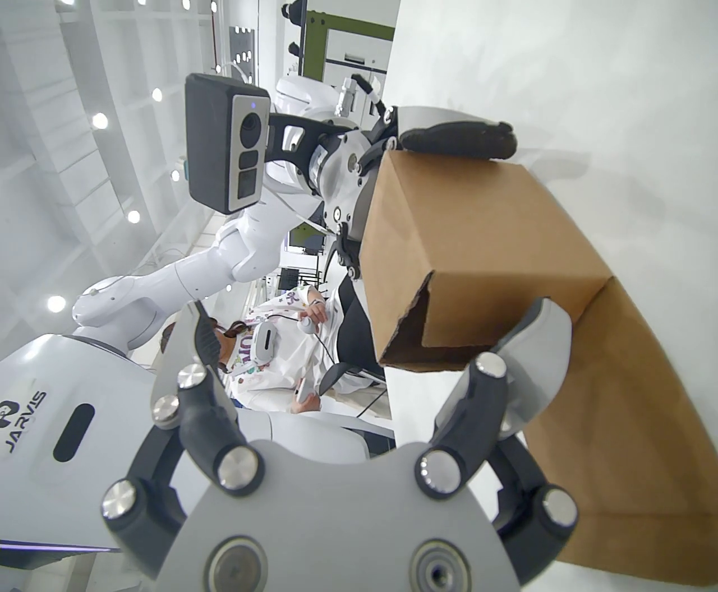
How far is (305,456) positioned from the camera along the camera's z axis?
42.5 centimetres

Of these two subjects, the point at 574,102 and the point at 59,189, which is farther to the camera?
the point at 59,189

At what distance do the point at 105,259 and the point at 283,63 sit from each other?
17.462 feet

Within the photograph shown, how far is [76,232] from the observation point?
3.787 m

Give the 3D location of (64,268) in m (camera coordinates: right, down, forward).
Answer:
(-4.141, -0.130, 3.590)

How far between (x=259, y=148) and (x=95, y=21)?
5891 mm

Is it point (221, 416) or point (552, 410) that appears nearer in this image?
point (221, 416)

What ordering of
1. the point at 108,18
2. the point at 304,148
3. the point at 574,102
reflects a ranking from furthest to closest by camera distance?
the point at 108,18 > the point at 304,148 > the point at 574,102

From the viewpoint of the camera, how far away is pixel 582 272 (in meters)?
0.097

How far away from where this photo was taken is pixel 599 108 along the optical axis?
10.3 centimetres

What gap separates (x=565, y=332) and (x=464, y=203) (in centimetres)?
6.4

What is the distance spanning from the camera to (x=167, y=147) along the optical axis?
501.7 cm

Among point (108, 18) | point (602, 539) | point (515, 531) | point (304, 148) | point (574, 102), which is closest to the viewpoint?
point (515, 531)

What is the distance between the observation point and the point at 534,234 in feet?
0.354

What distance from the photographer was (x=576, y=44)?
11.2cm

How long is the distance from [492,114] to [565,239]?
11.9cm

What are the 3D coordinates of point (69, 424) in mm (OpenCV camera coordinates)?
(-344, 180, 293)

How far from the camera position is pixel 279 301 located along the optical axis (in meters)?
1.079

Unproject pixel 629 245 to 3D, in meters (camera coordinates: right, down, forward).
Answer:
(0.104, -0.012, 0.092)

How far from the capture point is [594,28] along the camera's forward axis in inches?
4.01

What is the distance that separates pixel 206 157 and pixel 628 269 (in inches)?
8.17

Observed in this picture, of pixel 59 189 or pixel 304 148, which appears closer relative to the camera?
pixel 304 148

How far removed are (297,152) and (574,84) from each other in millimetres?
183
